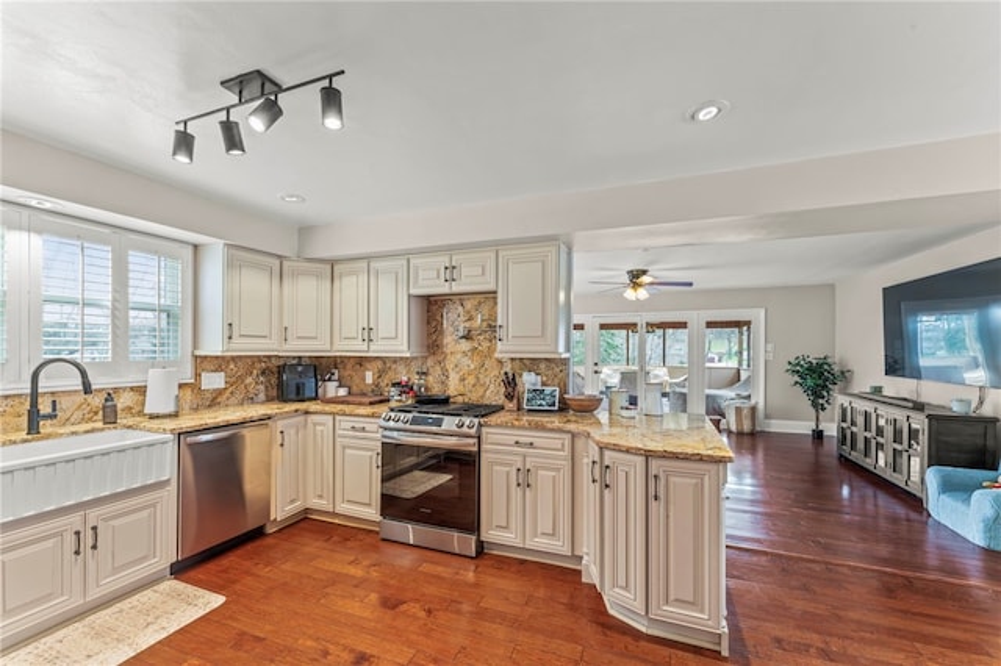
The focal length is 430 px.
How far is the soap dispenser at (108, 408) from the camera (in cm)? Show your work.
Opposite edges: (109, 391), (109, 424)
Real span ≈ 21.0 cm
Span in the image = 424 − 391 = 33 px
Depth = focal length × real span / span in the image = 430 × 21.0 / 33 = 273.6 cm
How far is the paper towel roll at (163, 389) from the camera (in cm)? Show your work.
Opposite edges: (161, 367), (161, 416)
Real span ≈ 33.6 cm
Span in the image = 416 − 367 = 49 px
Depth = focal length × real span / span in the image = 430 × 33.6 / 49 = 294.9 cm
